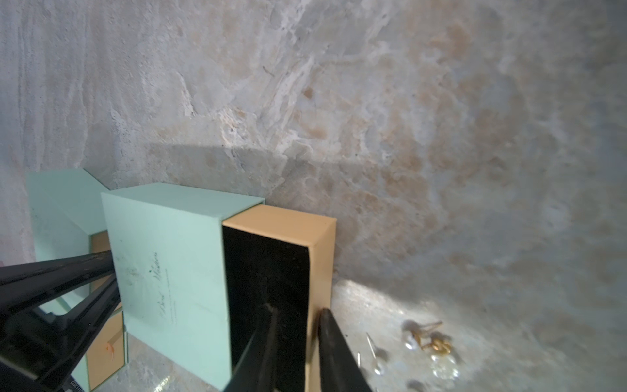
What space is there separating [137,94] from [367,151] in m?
0.160

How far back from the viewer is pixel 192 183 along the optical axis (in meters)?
0.147

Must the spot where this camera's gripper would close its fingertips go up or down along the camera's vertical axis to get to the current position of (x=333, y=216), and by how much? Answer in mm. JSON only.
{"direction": "up", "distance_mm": 41}

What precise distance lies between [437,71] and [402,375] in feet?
0.426

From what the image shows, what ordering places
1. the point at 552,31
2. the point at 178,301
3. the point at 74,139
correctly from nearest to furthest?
the point at 552,31 → the point at 178,301 → the point at 74,139

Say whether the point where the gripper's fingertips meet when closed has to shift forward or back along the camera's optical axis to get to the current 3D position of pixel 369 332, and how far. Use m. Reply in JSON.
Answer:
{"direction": "forward", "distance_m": 0.017}

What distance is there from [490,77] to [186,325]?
0.557ft

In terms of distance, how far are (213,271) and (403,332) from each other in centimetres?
9.4

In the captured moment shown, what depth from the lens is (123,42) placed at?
14.9 cm

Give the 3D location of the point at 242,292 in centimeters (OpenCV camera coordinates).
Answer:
(-2.6, 4.0, 9.8)

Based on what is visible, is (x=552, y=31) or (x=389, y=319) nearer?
(x=552, y=31)

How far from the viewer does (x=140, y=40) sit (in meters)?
0.142

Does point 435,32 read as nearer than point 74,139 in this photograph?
Yes

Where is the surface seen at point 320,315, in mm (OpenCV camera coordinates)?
(8, 45, 89)

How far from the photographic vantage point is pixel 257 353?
0.227ft

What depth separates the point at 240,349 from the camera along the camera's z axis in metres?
0.107

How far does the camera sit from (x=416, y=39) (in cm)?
8.2

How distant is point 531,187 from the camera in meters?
0.076

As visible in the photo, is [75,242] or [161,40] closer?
[161,40]

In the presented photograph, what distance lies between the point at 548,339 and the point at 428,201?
0.063 m

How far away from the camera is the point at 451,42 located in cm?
7.8

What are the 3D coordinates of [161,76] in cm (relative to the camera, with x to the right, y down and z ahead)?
(-8.8, -7.1, 14.0)

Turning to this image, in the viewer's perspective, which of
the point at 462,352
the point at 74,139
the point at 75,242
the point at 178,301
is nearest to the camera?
the point at 462,352

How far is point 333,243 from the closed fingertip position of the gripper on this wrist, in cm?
3.5

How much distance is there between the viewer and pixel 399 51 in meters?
0.085

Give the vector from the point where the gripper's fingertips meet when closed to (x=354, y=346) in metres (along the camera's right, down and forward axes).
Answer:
(0.029, 0.024, 0.023)

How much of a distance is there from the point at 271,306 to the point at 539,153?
0.109 meters
